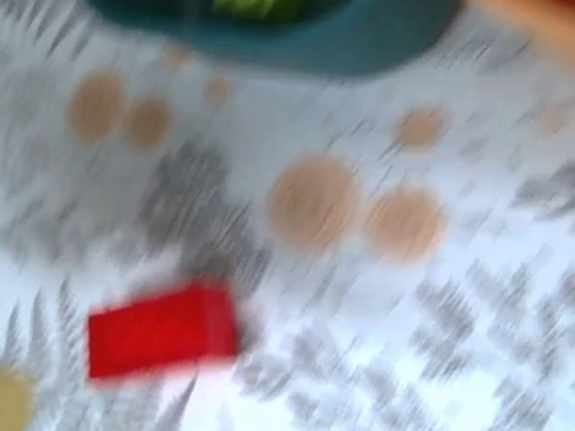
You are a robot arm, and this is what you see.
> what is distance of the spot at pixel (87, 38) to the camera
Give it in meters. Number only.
0.380
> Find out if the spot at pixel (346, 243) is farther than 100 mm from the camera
Yes
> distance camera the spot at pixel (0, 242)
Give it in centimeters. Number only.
37.9
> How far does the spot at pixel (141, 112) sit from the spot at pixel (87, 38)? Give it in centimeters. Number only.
6.9
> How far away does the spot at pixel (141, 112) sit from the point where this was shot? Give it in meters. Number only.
0.346
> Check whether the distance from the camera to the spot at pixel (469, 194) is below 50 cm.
Yes
